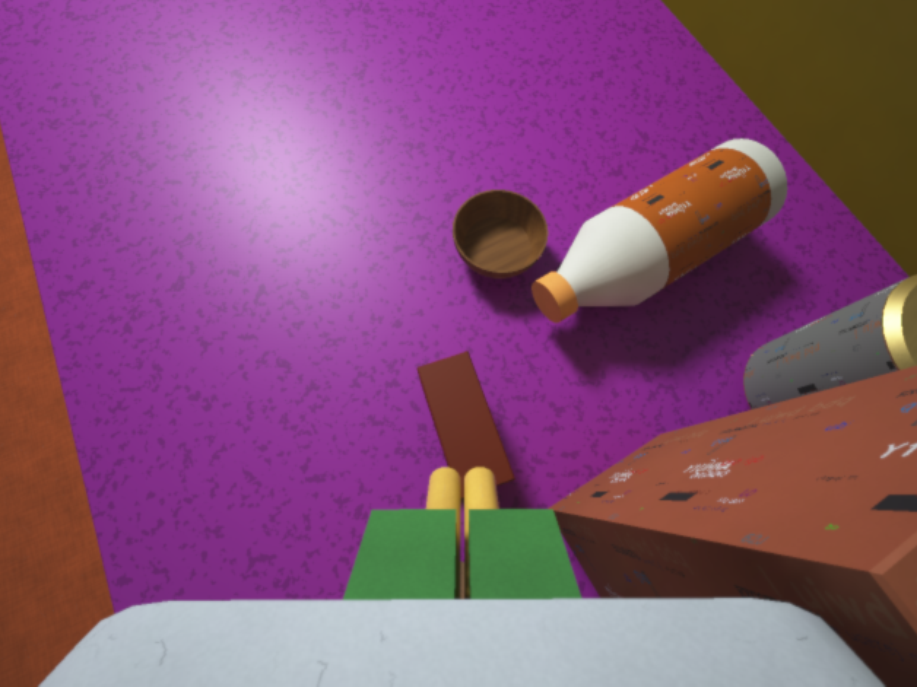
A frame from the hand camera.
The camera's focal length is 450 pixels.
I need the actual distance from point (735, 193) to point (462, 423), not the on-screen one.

Approx. 220 millimeters

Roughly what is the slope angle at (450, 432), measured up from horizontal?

Approx. 0°

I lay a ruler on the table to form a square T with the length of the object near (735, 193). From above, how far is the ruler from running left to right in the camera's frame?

Approx. 54°

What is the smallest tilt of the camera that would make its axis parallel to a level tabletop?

Approx. 72°

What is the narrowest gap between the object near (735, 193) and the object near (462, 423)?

Approx. 62 millimeters

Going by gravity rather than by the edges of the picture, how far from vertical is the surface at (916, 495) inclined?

Approx. 0°

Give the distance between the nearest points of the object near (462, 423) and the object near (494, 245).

Approx. 64 millimeters

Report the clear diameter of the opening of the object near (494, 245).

Approx. 63 millimeters

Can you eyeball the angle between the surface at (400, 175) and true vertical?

Approx. 90°

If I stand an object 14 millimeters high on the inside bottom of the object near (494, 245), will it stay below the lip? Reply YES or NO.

YES

